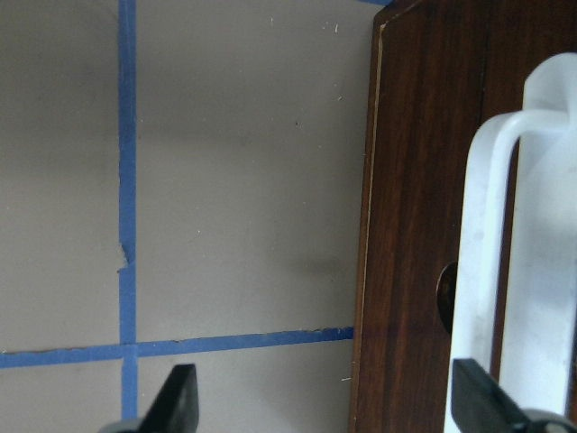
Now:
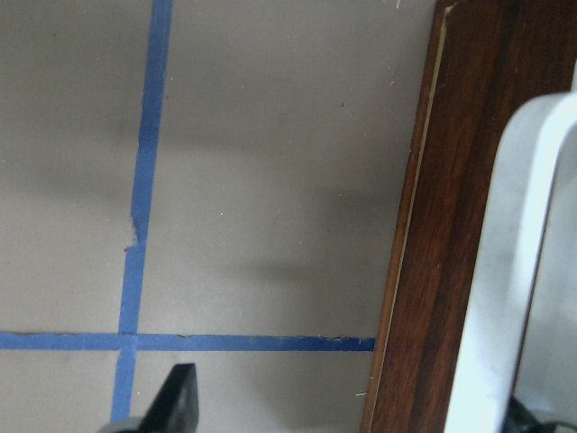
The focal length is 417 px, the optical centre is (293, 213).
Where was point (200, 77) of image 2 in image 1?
[165, 115]
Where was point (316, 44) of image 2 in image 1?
[265, 73]
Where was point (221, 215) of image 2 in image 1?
[198, 231]
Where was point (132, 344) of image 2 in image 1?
[132, 352]
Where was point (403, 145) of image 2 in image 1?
[357, 151]
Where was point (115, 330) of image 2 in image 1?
[117, 341]
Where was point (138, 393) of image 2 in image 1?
[143, 395]
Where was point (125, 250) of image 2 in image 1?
[118, 271]
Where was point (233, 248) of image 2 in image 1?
[212, 259]
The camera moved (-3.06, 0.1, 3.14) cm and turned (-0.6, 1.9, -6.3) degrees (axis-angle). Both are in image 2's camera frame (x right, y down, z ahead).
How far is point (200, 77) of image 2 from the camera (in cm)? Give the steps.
Same point in image 1: (165, 115)
Lens distortion: small
Without the rotation = (165, 115) rotated by (0.6, -1.9, 6.3) degrees = (161, 95)
Shift in x = 161 - 200 = -39 px
Pixels from centre = 161 - 293 = -132 px
Depth = (focal length · move right - pixels from centre · move ahead) / shift = (417 · (-3.06) - (-132) · 3.14) / (-39) = (-1276.02 - (-414.48)) / (-39) = -861.54 / (-39) = 22.1 cm
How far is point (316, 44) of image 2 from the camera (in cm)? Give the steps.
Same point in image 1: (265, 73)
Lens distortion: small
Without the rotation = (265, 73) rotated by (0.6, -1.9, 6.3) degrees = (267, 65)
Shift in x = 267 - 316 = -49 px
Pixels from centre = 267 - 293 = -26 px
Depth = (focal length · move right - pixels from centre · move ahead) / shift = (417 · (-3.06) - (-26) · 3.14) / (-49) = (-1276.02 - (-81.64)) / (-49) = -1194.38 / (-49) = 24.4 cm
